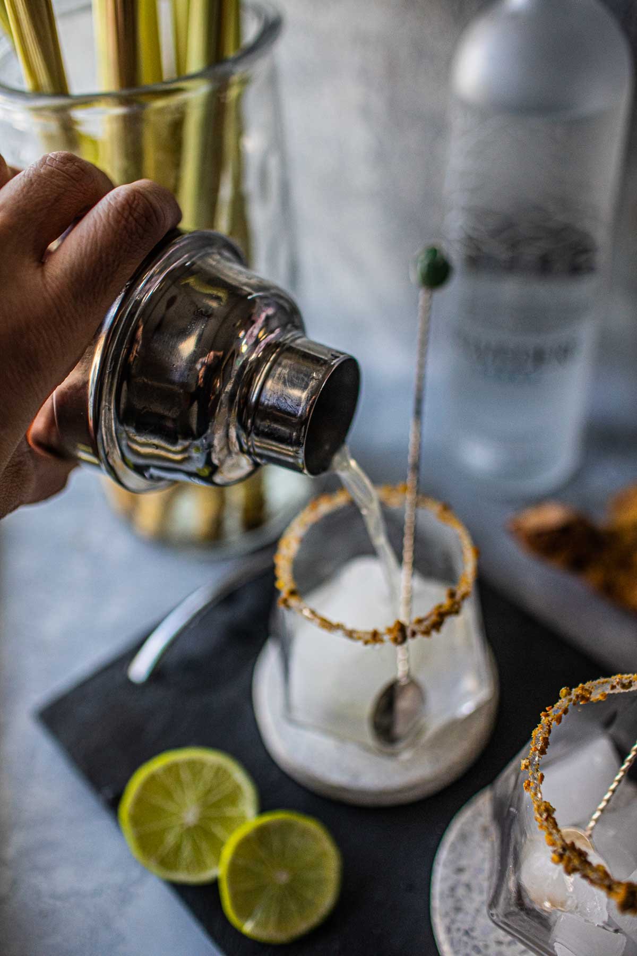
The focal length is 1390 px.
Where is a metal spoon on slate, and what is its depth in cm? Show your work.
Pixel: (406, 689)
Endpoints: (394, 747), (432, 246)
Size in pixels = sqrt((432 - 394)^2 + (747 - 246)^2) = 502 px
Real size: about 19.0 cm
Depth = focal length * real size / size in pixels = 1390 * 19.0 / 502 = 52.6 cm
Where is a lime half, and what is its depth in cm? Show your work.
Pixel: (185, 812)
Endpoints: (143, 864), (230, 756)
Size in pixels = sqrt((230 - 143)^2 + (864 - 756)^2) = 139 px
Real size: about 5.3 cm
Depth = focal length * real size / size in pixels = 1390 * 5.3 / 139 = 53.0 cm
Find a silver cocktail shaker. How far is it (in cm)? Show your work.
Pixel: (200, 377)
Endpoints: (54, 392), (355, 363)
Size in pixels = sqrt((355 - 54)^2 + (392 - 363)^2) = 302 px
Real size: about 9.8 cm
Depth = focal length * real size / size in pixels = 1390 * 9.8 / 302 = 45.1 cm
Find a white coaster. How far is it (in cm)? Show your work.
Pixel: (357, 760)
Endpoints: (260, 727), (464, 769)
Size in pixels = sqrt((464 - 260)^2 + (769 - 727)^2) = 208 px
Real size: about 8.2 cm
Depth = focal length * real size / size in pixels = 1390 * 8.2 / 208 = 54.8 cm
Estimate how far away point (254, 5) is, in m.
0.57
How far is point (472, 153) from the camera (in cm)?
61.6
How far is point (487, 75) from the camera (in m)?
0.58
